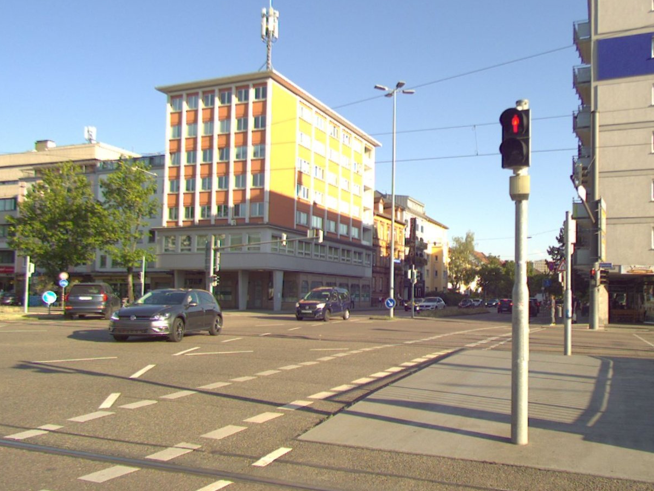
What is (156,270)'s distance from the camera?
2330 inches

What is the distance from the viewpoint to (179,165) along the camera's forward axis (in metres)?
59.8

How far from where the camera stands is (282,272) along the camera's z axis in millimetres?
55450

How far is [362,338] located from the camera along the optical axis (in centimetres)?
1888

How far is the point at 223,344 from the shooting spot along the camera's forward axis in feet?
50.3

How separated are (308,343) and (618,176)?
24426mm

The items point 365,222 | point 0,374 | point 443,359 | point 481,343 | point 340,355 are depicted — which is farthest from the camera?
point 365,222

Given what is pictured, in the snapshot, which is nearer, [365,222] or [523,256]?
[523,256]

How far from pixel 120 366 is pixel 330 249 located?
176 ft

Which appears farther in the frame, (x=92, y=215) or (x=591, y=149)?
(x=92, y=215)

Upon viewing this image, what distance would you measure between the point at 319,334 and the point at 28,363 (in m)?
10.6

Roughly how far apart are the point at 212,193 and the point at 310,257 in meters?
12.1

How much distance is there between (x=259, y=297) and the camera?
6109cm

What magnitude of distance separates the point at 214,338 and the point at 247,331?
170 inches

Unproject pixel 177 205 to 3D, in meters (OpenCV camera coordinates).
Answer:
(-15.44, -3.98, 59.43)

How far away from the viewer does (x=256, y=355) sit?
1271 cm

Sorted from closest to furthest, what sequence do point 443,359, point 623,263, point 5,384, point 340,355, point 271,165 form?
point 5,384, point 443,359, point 340,355, point 623,263, point 271,165

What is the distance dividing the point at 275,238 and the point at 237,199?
561cm

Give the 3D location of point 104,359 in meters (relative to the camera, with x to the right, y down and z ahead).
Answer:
(-4.72, 2.39, 12.26)

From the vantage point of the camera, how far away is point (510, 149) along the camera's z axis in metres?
5.12

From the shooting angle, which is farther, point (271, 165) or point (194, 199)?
point (194, 199)

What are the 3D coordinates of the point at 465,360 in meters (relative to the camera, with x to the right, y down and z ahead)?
(2.78, 2.26, 10.69)

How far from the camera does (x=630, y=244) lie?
30.6 metres
